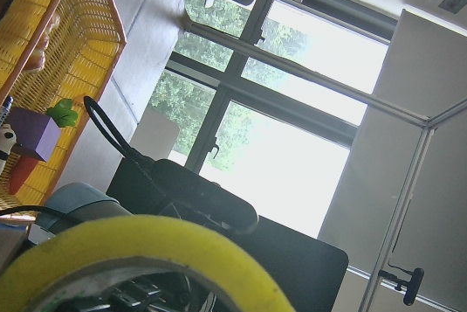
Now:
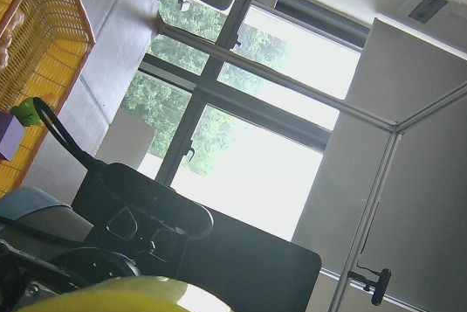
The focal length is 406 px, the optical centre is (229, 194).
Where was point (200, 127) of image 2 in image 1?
[223, 123]
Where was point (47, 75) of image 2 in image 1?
[80, 76]
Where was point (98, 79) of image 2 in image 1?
[127, 79]
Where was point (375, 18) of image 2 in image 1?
[403, 10]
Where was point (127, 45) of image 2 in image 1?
[155, 43]
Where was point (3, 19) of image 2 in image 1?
[42, 22]
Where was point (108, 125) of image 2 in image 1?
[137, 124]
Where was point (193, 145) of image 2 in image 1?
[217, 142]
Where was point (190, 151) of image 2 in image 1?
[215, 148]
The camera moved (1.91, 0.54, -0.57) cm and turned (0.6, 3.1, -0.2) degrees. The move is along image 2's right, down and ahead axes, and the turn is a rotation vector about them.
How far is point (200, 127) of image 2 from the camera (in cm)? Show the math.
Match in image 1: (223, 123)
Lens distortion: small
Corrected for the turn = (223, 123) rotated by (-0.6, -3.1, 0.2) degrees = (201, 127)
Shift in x = 201 - 200 = 1 px, too small to triangulate
Estimated depth ≈ 280.9 cm
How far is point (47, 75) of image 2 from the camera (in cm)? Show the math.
Match in image 1: (80, 76)
Lens distortion: small
Corrected for the turn = (80, 76) rotated by (-0.6, -3.1, 0.2) degrees = (55, 78)
Shift in x = 55 - 47 = 8 px, too small to triangulate
Estimated depth ≈ 76.4 cm
